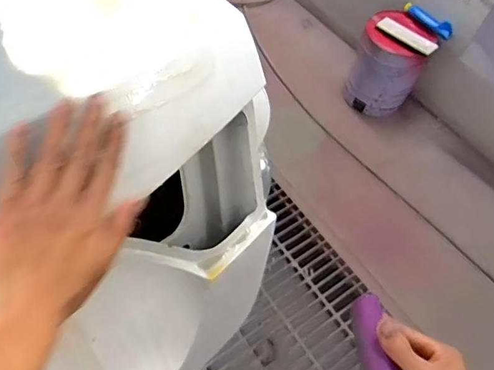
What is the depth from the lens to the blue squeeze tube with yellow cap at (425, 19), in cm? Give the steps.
Edges: (403, 7), (452, 35)
Physical size across the line of sight: about 20.3 cm
Apparent size = sqrt((452 - 403)^2 + (35 - 7)^2) = 56 px
Focal length: about 470 px
Depth = focal length * physical size / apparent size = 470 * 20.3 / 56 = 170.4 cm
